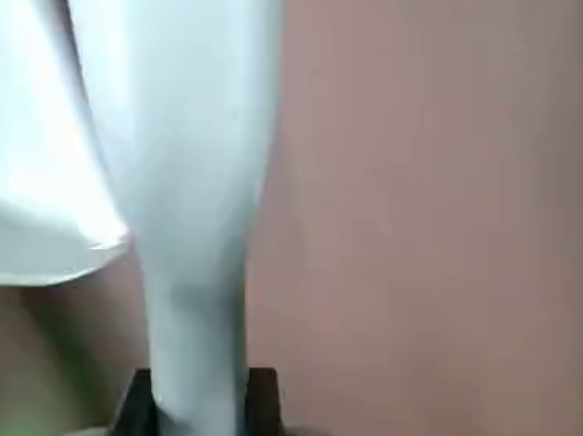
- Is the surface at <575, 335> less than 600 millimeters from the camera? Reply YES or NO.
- YES
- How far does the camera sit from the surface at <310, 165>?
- Around 422 millimeters.
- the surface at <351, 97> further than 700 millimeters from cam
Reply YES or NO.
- NO
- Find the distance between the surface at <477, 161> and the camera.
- That's 405 millimeters.
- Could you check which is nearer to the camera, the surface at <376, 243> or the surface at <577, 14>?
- The nearer one is the surface at <577, 14>.
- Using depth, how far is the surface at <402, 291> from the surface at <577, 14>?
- It's about 226 millimeters.
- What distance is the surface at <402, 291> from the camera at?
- Depth: 474 millimeters.
